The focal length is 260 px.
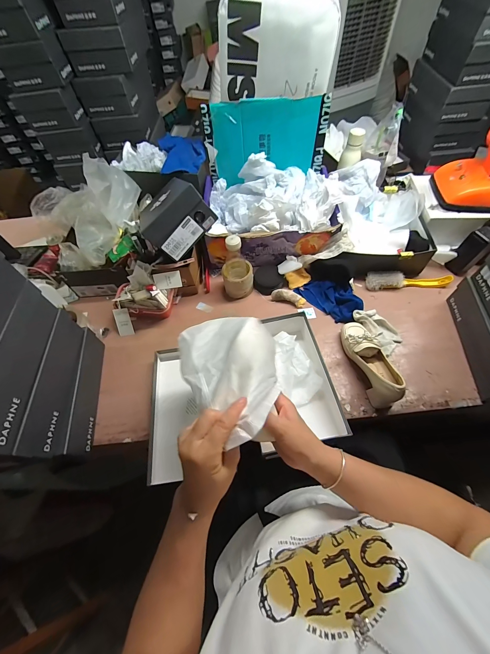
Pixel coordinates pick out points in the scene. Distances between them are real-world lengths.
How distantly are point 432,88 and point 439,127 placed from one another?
134 mm

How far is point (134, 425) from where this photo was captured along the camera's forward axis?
0.630m

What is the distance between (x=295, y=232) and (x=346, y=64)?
1.909 m

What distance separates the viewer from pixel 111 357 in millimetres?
717

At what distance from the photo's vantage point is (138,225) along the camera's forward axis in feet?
2.491

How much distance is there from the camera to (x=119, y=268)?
73.5cm

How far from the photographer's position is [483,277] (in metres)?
0.609

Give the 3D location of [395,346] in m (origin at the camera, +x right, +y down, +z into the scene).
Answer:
(0.382, 0.050, 0.661)

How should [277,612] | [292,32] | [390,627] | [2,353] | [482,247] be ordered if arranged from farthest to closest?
[482,247] → [292,32] → [2,353] → [277,612] → [390,627]

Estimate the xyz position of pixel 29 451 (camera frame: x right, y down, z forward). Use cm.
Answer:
(-37.4, 21.7, 45.2)

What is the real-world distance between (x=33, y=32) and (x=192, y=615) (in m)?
1.235

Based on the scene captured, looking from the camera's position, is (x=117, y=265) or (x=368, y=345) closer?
(x=368, y=345)

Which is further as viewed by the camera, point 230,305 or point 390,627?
point 230,305

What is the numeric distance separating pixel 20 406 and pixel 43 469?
311 millimetres

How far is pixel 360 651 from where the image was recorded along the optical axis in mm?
184

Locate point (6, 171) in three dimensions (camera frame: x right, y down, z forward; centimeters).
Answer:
(-151.1, -98.9, 165.4)

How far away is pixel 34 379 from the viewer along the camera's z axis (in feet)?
1.597

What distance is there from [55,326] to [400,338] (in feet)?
2.687

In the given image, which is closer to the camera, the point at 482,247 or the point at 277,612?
the point at 277,612

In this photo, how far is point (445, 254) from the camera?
0.759 metres

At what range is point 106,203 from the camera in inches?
28.71

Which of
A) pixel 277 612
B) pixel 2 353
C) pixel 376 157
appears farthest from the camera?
pixel 376 157

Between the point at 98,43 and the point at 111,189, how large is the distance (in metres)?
0.431
